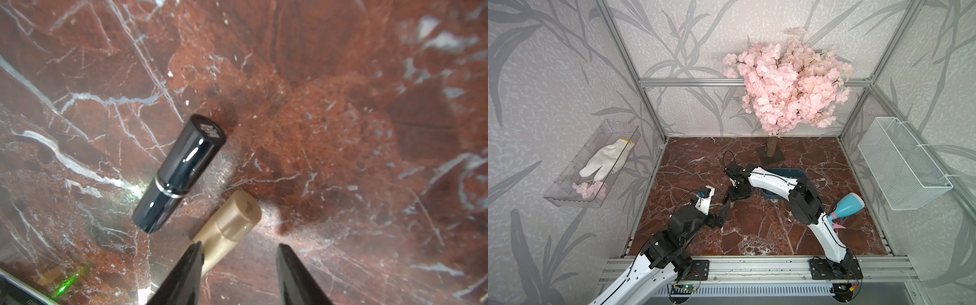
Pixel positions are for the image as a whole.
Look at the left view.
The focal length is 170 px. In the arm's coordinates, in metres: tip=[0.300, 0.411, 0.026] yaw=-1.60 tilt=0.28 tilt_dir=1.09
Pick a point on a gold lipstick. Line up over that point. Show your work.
Gold lipstick: at (232, 224)
Spot straight below the gripper: (240, 246)
Error right in the image ≈ -0.004 m
Error up in the image ≈ 0.015 m
Image right, in the arm's axes = (cos(yaw), sin(yaw)) = (cos(-1.60), sin(-1.60)) = (-0.029, -1.000)
Image up, in the arm's axes = (-sin(yaw), cos(yaw)) = (1.000, -0.029)
Move = error right × image right + error up × image up = -0.004 × (-0.029, -1.000) + 0.015 × (1.000, -0.029) = (0.015, 0.004) m
New position = tip + move = (0.300, 0.411) + (0.015, 0.004) = (0.315, 0.415) m
Length of the move = √(0.015² + 0.004²) = 0.016 m
Lined up before moving (within 0.02 m)? 0.016 < 0.02, so yes
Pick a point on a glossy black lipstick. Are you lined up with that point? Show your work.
Glossy black lipstick: at (179, 174)
Spot straight below the gripper: (240, 246)
Error right in the image ≈ -0.029 m
Error up in the image ≈ 0.042 m
Image right, in the arm's axes = (cos(yaw), sin(yaw)) = (cos(-1.60), sin(-1.60)) = (-0.029, -1.000)
Image up, in the arm's axes = (-sin(yaw), cos(yaw)) = (1.000, -0.029)
Move = error right × image right + error up × image up = -0.029 × (-0.029, -1.000) + 0.042 × (1.000, -0.029) = (0.043, 0.028) m
New position = tip + move = (0.300, 0.411) + (0.043, 0.028) = (0.343, 0.439) m
Length of the move = √(0.043² + 0.028²) = 0.051 m
Lined up (within 0.02 m)? 0.051 ≥ 0.02, so no
